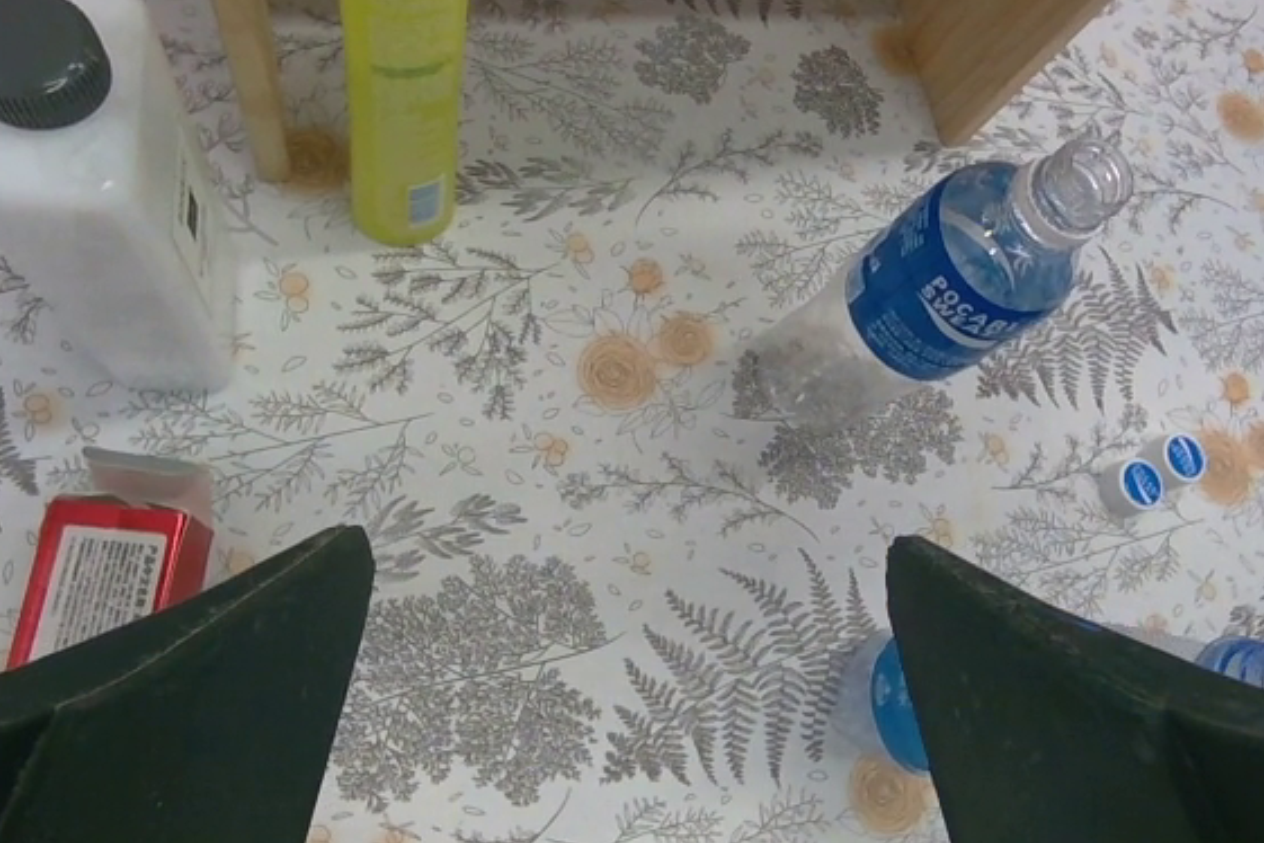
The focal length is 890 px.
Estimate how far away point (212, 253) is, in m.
0.353
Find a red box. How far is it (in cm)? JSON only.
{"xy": [118, 562], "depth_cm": 32.7}
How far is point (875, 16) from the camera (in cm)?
54.5
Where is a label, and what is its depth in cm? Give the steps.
Location: (918, 314)
Endpoints: (883, 234), (983, 354)
Size in pixels = sqrt((983 - 883)**2 + (354 - 234)**2) = 156 px
Physical size ~ 5.8 cm
Distance from the camera = focal length * physical size / size in pixels = 890 * 5.8 / 156 = 33.1 cm
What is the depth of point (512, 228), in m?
0.446
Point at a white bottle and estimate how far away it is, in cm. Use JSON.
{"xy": [77, 161], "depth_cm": 24.1}
